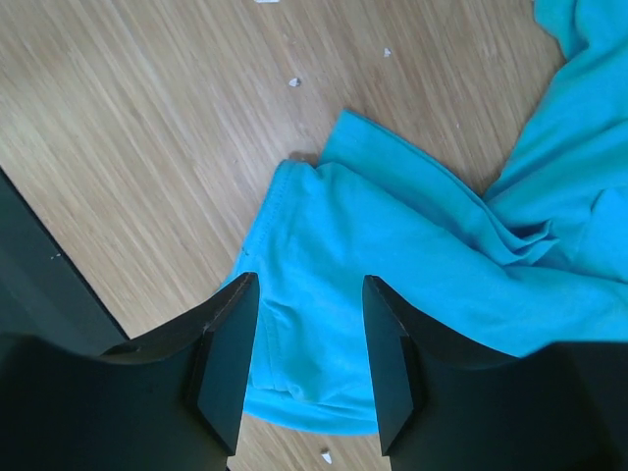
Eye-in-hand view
**The spot at 491,248 further away than the spot at 8,202?**
No.

**From this vantage point, how far off is the spot at 152,441?**
About 6.1 centimetres.

**Find the depth of the spot at 153,144.**
About 24.8 centimetres.

**How big is the depth gap between the spot at 150,232 and the spot at 357,83?**
About 5.4 centimetres.

**What's the distance from my viewpoint to the spot at 340,244?**
About 23.4 centimetres.

